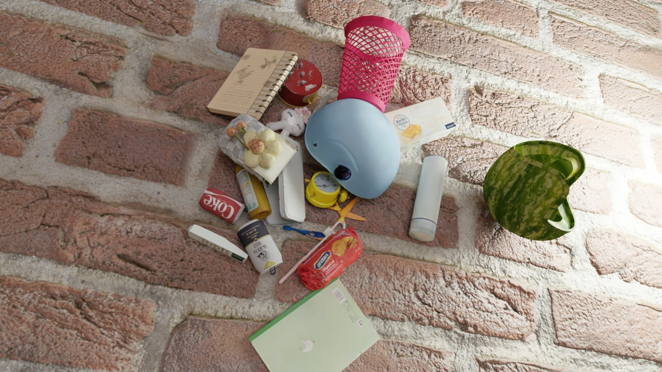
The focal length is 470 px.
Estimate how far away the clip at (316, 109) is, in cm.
125.4
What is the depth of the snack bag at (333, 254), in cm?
110.7
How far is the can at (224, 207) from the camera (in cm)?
108.6
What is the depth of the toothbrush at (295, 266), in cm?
111.6
